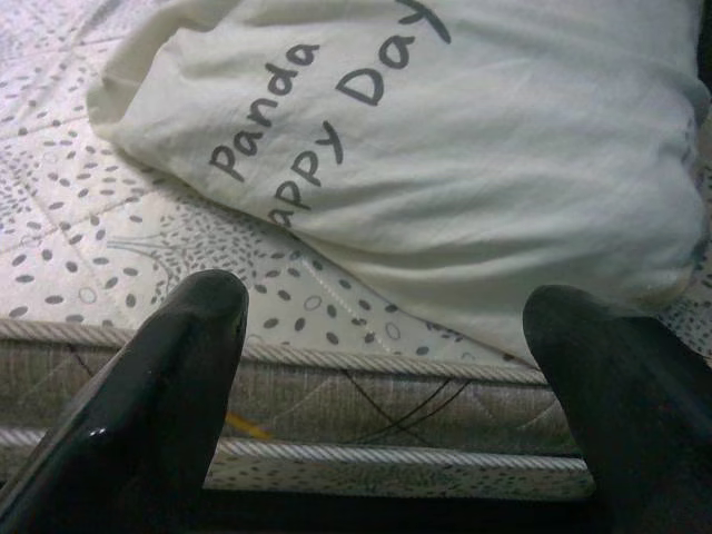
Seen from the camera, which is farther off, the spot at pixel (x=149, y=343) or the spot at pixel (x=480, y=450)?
the spot at pixel (x=480, y=450)
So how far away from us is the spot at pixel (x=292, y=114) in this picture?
It's about 24.0 cm away.
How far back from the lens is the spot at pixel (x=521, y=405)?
Maybe 26.9 cm.
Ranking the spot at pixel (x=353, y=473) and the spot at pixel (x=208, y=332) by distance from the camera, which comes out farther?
That would be the spot at pixel (x=353, y=473).
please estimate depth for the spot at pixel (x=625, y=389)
Maybe 7.0 cm.
